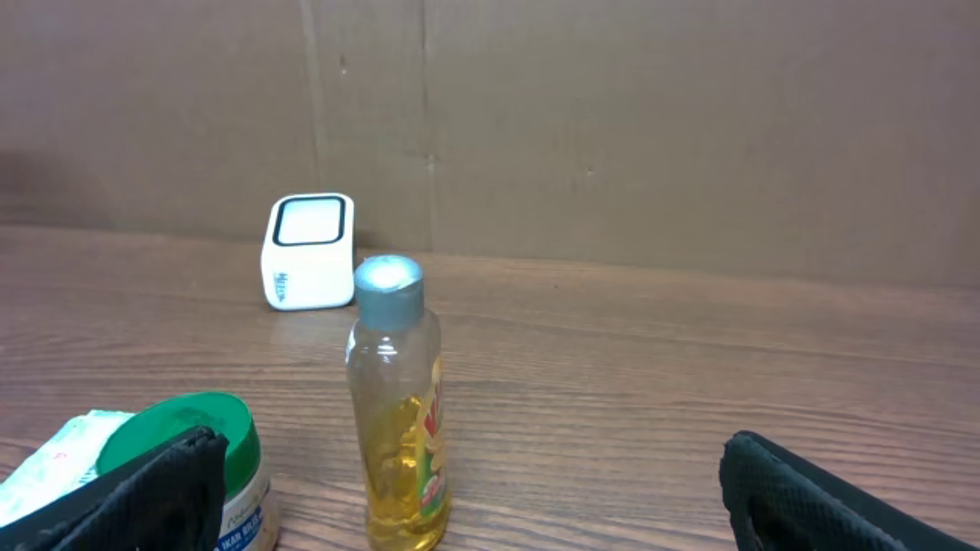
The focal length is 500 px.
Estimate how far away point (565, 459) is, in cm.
33.4
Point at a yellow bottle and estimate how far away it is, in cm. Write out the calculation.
Location: (395, 342)
Opposite edges: (354, 406), (440, 401)
Apparent span = sqrt((440 - 354)^2 + (406 - 401)^2) = 86 px
Physical span: about 4.1 cm
Distance from the camera = focal length * physical span / apparent span = 500 * 4.1 / 86 = 23.8 cm
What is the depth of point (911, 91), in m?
0.496
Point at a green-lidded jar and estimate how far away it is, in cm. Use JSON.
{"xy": [216, 410], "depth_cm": 25.3}
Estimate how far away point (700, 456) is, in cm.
33.7
